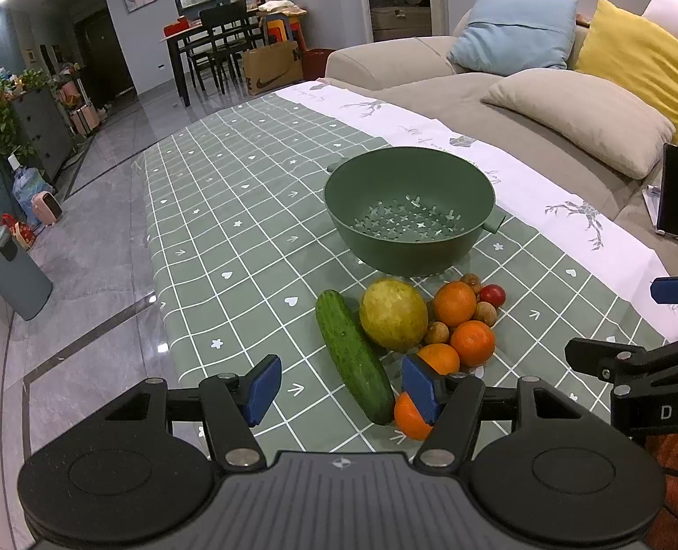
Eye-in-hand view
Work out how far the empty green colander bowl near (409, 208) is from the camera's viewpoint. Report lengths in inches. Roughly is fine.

Estimated at 18 in.

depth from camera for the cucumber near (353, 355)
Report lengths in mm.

The camera is 285 mm from the cucumber near (353, 355).

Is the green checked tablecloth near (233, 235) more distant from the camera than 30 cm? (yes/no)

Yes.

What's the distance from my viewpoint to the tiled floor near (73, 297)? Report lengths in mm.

It's about 1066 mm away.

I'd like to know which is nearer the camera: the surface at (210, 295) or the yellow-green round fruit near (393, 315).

The yellow-green round fruit near (393, 315) is closer.

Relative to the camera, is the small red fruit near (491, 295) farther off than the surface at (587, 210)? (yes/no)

No.

